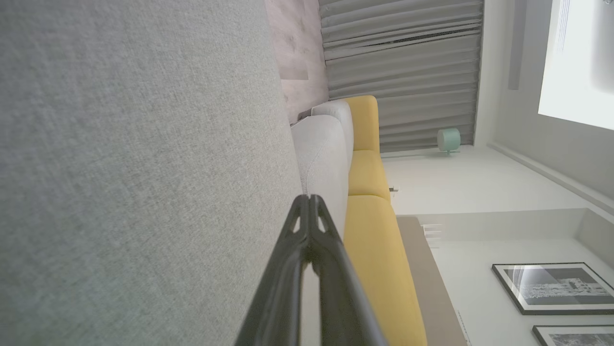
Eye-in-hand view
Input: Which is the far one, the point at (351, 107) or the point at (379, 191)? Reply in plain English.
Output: The point at (351, 107), I'd say.
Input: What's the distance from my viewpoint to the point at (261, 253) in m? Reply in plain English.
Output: I'd estimate 0.23 m.
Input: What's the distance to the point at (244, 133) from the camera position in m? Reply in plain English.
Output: Approximately 0.22 m.
